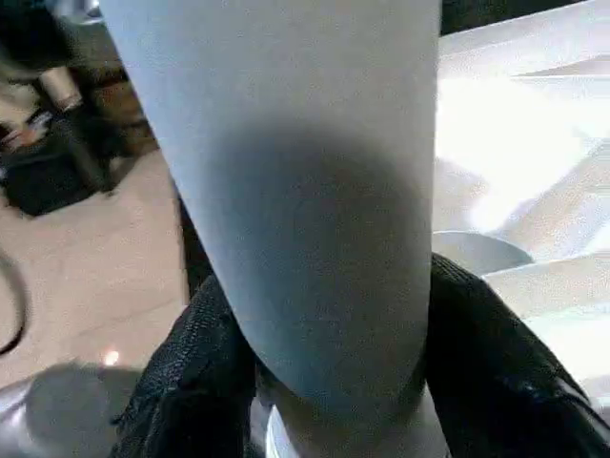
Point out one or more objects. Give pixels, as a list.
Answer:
- leg (305, 192)

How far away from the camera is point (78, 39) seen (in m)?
0.217
